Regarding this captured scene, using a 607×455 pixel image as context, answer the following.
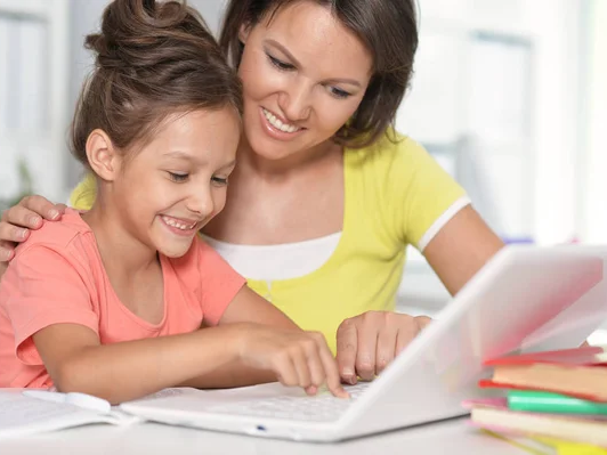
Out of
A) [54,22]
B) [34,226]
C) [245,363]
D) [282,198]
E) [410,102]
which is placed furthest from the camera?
[410,102]

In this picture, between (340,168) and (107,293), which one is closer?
(107,293)

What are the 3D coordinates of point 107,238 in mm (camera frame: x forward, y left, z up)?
(1246, 282, -16)

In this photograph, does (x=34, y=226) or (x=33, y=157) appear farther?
(x=33, y=157)

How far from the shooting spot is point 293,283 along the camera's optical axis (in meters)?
1.60

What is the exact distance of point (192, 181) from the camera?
1174 mm

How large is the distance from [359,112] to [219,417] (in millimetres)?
992

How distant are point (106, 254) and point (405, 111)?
9.54 ft

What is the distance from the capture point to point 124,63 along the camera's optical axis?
125 cm

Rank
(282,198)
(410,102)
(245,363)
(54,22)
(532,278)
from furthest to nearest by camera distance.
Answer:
(410,102), (54,22), (282,198), (245,363), (532,278)

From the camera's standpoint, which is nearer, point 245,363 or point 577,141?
point 245,363

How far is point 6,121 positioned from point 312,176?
6.11ft

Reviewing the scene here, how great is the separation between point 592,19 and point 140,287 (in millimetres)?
3564

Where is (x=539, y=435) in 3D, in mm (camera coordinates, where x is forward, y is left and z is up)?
(723, -197, -174)

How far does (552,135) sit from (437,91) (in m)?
0.71

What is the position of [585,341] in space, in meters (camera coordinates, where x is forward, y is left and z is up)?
(1.08, -0.35, -0.14)

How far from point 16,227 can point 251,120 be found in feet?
1.50

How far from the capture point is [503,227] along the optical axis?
4106 millimetres

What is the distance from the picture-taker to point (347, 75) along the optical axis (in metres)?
1.42

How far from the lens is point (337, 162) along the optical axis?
1.71 metres

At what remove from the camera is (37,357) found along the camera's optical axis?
1.13 m

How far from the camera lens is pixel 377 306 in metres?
1.67

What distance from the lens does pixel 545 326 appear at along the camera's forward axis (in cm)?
85
